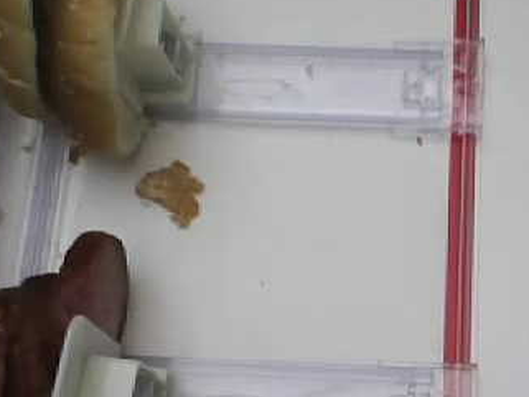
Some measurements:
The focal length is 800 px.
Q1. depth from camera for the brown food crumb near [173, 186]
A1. ~12.5 in

